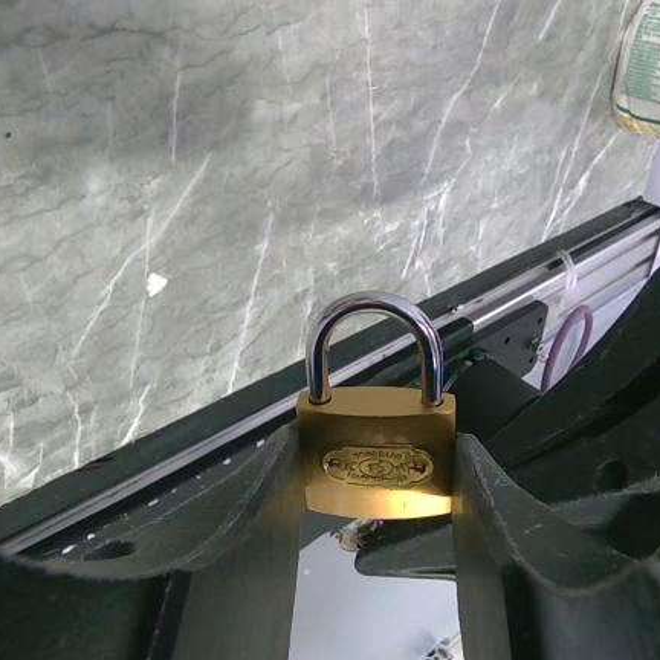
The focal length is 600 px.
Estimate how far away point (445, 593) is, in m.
0.681
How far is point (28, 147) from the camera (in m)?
0.187
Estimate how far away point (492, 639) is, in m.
0.077
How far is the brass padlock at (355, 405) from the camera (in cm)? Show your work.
Real span ≈ 3.5 cm
Edge pixels: (298, 405), (454, 405)
Span in the image = 454 - 298 = 156 px
Depth = focal length * real span / span in the image = 600 * 3.5 / 156 = 13.5 cm
